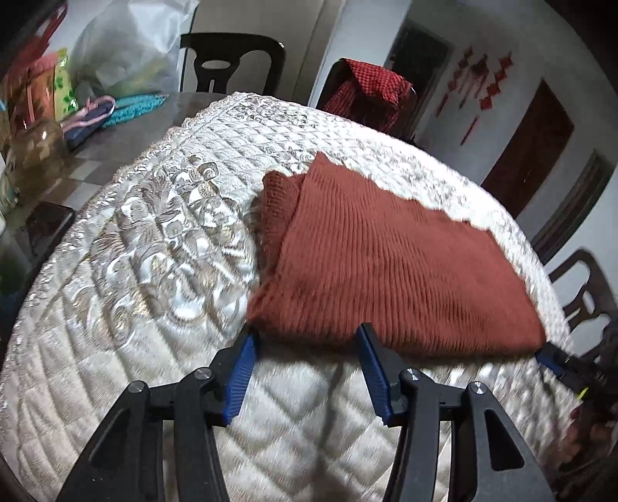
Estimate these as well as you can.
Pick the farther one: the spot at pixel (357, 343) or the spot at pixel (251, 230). the spot at pixel (251, 230)
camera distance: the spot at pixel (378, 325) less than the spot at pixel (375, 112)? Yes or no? yes
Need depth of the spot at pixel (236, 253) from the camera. roughly 15.7cm
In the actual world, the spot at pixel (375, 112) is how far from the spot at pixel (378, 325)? roughly 98.6cm
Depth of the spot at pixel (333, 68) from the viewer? roughly 75.9cm
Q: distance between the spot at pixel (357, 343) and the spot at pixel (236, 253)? roughly 9.7cm
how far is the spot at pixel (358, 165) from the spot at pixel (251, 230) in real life roughly 21.1cm
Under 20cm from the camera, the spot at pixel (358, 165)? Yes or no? no
